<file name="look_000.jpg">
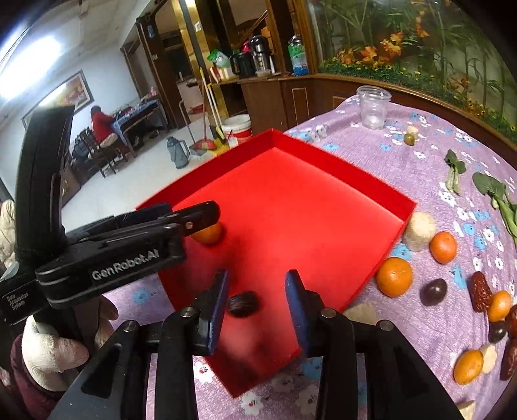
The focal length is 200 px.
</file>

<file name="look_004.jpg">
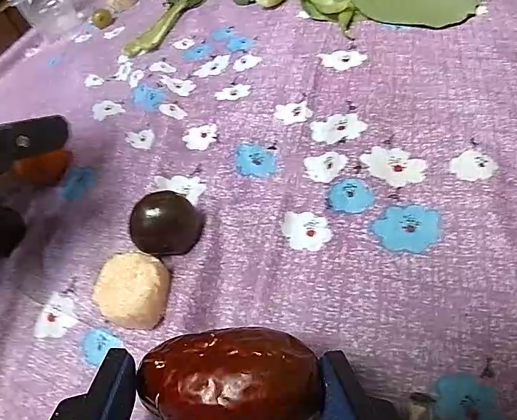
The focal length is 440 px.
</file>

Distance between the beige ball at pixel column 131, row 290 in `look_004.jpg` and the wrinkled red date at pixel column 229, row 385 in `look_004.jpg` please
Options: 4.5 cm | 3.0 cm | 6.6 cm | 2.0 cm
6.6 cm
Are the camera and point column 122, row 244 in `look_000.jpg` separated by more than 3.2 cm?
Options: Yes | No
Yes
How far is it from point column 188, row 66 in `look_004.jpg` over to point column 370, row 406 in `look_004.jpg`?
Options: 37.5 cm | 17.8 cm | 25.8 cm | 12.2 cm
25.8 cm
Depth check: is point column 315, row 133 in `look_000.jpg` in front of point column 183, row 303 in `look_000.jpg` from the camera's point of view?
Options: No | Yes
No
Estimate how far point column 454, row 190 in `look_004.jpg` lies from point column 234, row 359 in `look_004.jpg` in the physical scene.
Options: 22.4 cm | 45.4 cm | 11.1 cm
11.1 cm
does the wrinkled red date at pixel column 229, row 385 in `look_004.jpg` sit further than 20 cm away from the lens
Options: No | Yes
No
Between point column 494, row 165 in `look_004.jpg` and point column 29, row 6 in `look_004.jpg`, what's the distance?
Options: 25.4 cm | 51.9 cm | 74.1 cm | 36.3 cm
51.9 cm
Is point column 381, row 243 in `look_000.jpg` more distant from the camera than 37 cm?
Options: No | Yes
No
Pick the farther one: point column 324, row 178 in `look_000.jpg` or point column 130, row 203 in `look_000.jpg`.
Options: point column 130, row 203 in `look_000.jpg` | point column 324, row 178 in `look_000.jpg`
point column 130, row 203 in `look_000.jpg`
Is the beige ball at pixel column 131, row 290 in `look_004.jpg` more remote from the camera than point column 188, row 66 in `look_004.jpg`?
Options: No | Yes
No
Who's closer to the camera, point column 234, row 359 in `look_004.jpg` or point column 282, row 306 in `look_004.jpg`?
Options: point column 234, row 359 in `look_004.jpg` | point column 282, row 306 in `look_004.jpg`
point column 234, row 359 in `look_004.jpg`
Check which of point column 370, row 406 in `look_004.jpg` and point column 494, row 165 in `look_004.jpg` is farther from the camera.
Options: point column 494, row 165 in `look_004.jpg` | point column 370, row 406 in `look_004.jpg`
point column 494, row 165 in `look_004.jpg`
